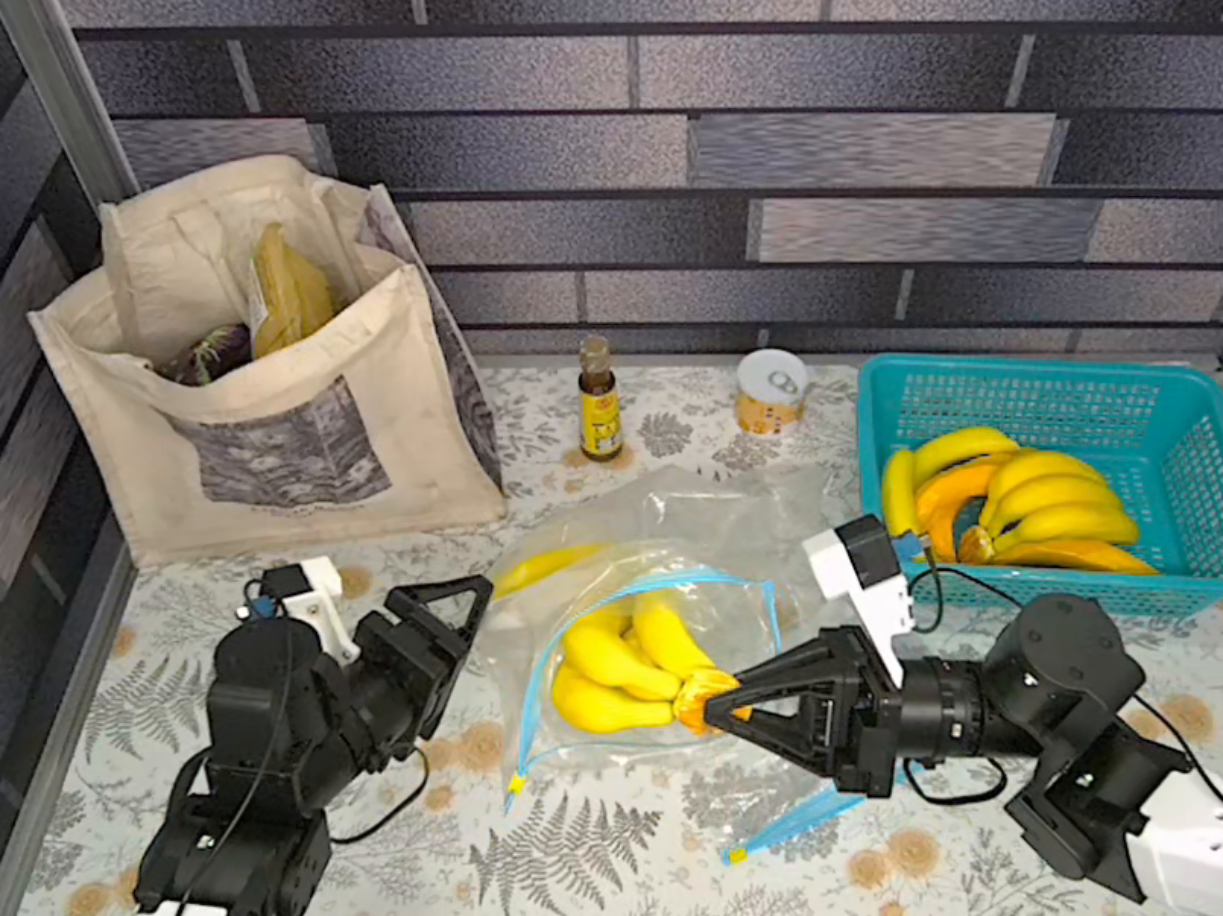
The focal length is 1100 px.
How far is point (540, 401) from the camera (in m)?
1.20
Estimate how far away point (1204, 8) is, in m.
0.96
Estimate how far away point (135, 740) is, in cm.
95.0
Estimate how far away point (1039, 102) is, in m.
1.04
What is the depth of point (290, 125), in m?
1.04
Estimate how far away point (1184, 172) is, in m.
1.09
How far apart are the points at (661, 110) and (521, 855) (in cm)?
67.8
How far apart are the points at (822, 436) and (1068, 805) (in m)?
0.60
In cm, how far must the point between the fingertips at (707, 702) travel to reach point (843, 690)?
8.1
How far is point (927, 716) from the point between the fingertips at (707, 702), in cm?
12.6
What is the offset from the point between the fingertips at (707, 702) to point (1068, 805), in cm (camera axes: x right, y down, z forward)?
19.7, 4.8, -3.9
